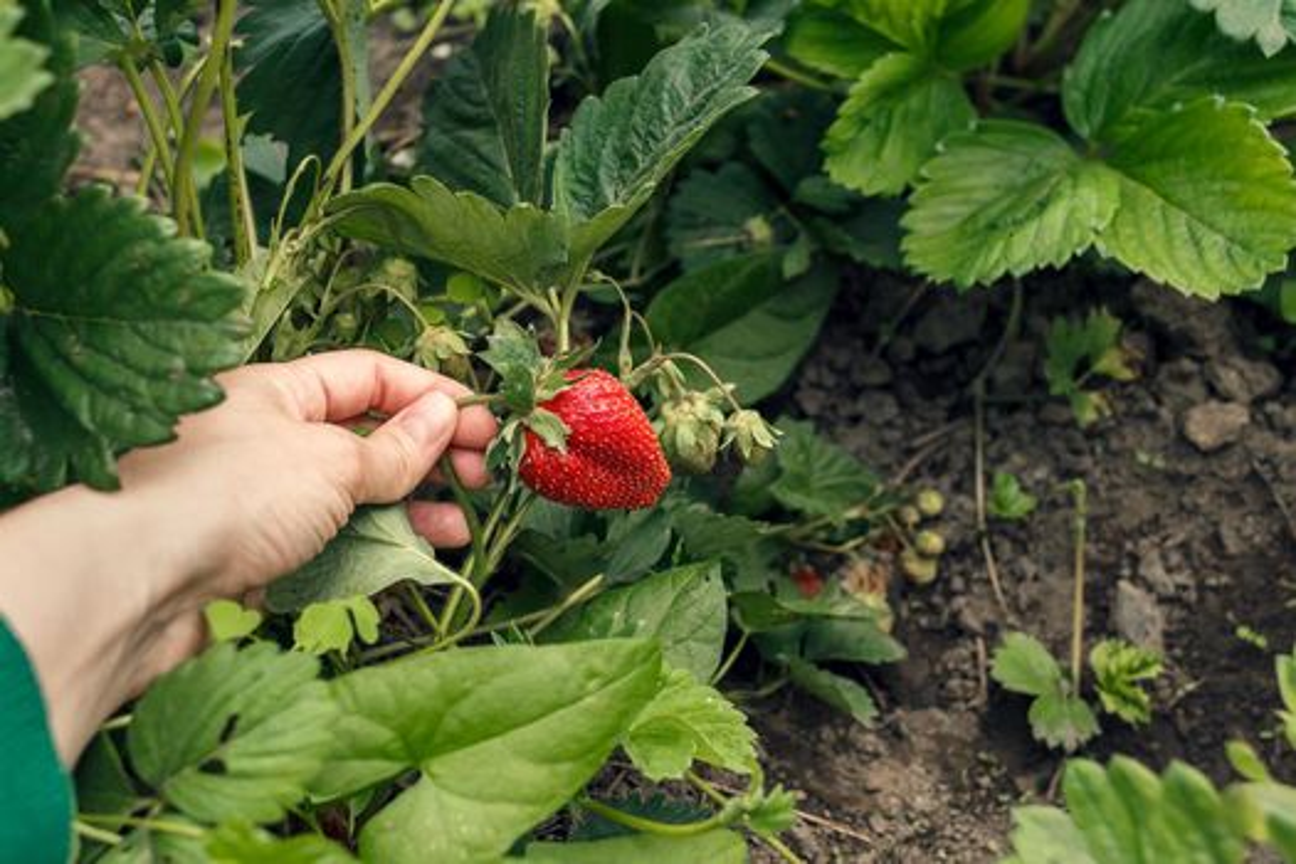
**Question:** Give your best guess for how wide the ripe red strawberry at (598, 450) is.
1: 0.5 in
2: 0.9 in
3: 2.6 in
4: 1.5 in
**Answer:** 4

